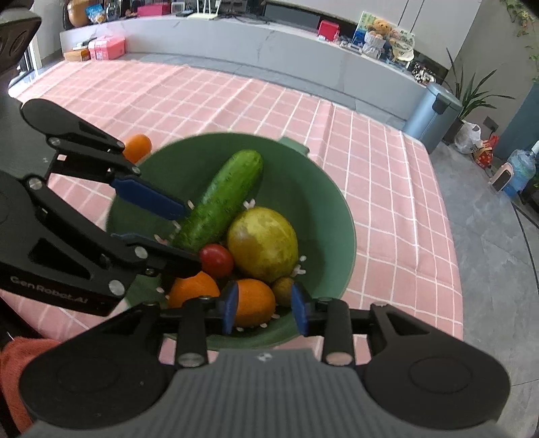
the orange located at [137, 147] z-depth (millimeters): 275
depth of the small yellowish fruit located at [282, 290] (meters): 0.21
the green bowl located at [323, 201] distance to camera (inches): 9
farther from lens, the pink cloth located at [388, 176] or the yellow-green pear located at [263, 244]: pink cloth
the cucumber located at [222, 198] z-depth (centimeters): 21
